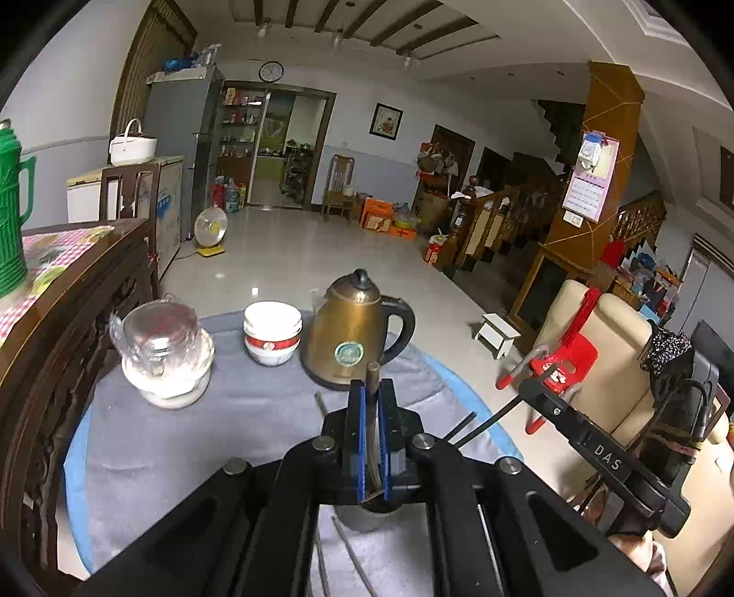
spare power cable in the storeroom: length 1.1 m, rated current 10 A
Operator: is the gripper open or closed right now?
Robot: The jaws look nearly closed, with a thin stick-like object between or just behind them.
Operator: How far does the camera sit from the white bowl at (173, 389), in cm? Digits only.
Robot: 35.4
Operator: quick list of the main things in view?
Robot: kettle, bowls, glass container, thermos, fridge, wall clock, stairs, calendar, sofa
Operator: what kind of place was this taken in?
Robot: inside a home, living/dining area
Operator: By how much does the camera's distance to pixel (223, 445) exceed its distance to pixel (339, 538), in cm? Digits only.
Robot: 7.8
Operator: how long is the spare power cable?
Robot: 1.1 m
